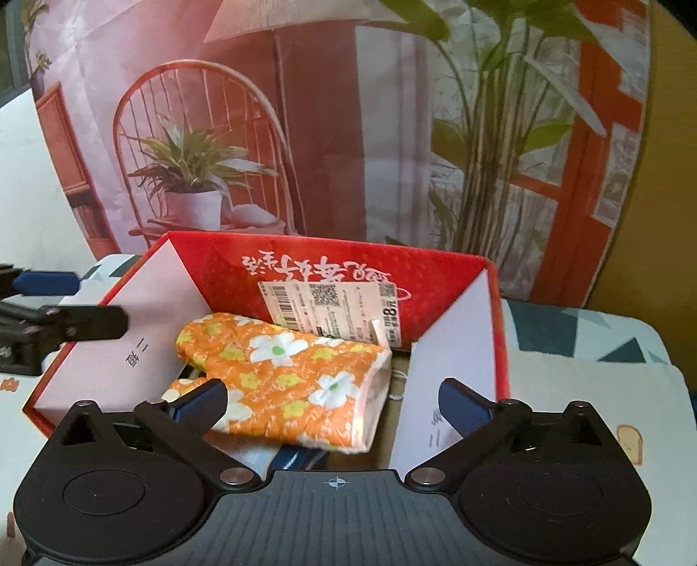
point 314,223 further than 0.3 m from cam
yes

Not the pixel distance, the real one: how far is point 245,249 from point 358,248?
0.103 m

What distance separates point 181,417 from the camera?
0.092 m

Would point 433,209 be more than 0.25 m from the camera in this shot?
yes

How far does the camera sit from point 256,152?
0.458 m

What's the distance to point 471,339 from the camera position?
0.201 m

